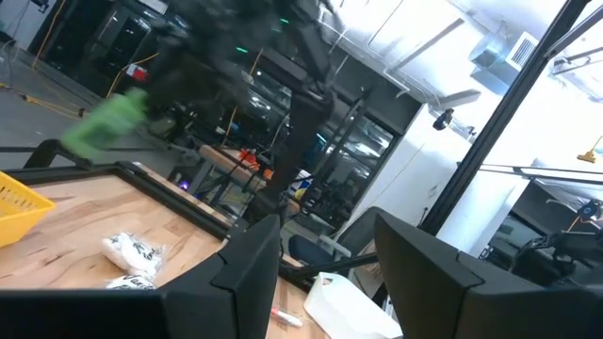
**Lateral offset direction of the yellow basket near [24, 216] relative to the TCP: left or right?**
left

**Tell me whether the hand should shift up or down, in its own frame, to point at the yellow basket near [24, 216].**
down

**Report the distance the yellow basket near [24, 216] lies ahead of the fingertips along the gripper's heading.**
about 0.20 meters

